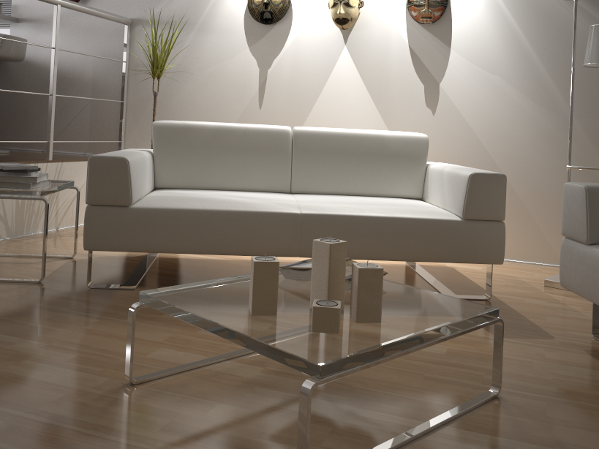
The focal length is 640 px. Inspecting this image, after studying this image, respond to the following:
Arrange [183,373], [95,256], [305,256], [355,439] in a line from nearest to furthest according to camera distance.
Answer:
1. [355,439]
2. [183,373]
3. [305,256]
4. [95,256]

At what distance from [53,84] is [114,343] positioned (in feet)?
7.91

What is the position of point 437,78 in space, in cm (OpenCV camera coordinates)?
(86, -90, 391)

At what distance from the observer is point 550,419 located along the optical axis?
178 cm

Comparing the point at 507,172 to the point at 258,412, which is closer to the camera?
the point at 258,412

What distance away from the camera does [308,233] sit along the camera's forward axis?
2.71 metres

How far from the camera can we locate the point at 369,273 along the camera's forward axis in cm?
164

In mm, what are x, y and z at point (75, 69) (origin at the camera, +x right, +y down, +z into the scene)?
(-1746, -1201, 4850)

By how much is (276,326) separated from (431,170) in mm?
1906

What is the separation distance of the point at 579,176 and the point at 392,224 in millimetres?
1590

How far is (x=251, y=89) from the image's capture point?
4359 mm

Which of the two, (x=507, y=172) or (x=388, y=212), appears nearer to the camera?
(x=388, y=212)

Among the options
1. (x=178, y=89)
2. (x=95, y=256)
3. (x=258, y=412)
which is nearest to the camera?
(x=258, y=412)

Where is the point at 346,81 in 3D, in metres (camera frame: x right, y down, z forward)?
(0.31, -0.93, 4.12)

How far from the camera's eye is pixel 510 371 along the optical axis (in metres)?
2.11

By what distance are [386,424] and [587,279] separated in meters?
0.99

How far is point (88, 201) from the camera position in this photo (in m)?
2.62

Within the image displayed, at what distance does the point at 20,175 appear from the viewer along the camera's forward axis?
2.88 meters

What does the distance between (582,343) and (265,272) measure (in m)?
1.39

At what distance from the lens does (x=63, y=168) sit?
4.17m

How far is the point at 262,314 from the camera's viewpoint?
1673mm

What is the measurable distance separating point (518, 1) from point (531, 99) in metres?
0.60

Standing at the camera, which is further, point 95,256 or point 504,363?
point 95,256
